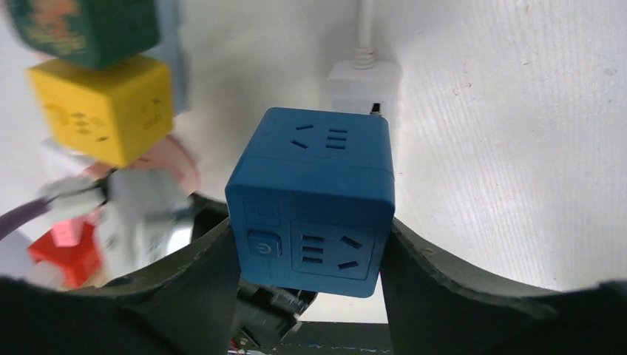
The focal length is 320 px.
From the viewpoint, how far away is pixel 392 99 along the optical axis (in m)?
0.19

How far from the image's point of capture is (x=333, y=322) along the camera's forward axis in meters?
0.45

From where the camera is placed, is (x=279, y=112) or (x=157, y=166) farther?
(x=157, y=166)

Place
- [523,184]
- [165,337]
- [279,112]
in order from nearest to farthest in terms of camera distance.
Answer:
1. [165,337]
2. [279,112]
3. [523,184]

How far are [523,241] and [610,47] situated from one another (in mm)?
158

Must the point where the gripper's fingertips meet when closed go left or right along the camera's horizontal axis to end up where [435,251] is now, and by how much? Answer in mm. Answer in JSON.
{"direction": "right", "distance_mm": 39}

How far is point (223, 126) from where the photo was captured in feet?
0.94

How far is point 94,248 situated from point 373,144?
0.43 meters

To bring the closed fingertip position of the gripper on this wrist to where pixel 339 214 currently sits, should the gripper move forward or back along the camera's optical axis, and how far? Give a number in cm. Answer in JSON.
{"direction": "back", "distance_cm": 4.0}

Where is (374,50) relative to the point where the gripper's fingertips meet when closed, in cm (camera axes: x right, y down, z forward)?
(4.3, -10.3, 5.9)

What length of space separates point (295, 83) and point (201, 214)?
11.7 centimetres

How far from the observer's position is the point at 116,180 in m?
0.14

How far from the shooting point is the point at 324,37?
213 mm

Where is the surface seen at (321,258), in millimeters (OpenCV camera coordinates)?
(4, 30, 123)

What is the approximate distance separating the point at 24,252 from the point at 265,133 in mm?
779

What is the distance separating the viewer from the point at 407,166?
25.6 centimetres

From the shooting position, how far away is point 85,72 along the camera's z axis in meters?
0.20

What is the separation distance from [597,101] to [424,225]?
5.91 inches

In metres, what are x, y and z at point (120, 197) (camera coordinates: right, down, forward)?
(-0.084, 0.008, 0.140)

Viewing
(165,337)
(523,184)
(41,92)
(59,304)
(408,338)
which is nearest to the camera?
(59,304)

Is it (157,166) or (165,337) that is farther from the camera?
(157,166)

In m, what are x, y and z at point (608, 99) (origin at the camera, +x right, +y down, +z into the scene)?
(0.176, -0.048, 0.186)

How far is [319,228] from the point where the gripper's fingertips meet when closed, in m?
0.04

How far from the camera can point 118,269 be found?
139 mm

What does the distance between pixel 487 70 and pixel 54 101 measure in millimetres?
275

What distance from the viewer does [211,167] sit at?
0.32 meters
